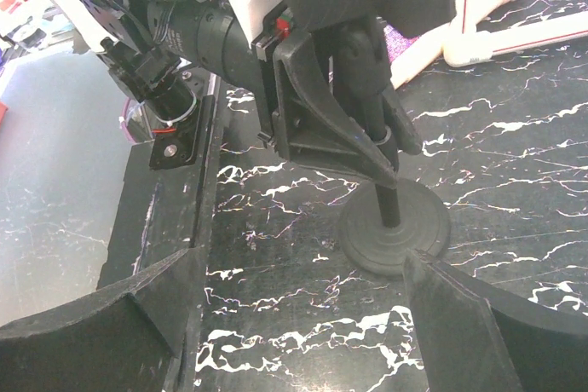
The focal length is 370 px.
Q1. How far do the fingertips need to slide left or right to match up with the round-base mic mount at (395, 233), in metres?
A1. 0.092 metres to the right.

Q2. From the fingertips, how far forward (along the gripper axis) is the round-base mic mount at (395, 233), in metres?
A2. ~0.133 metres.

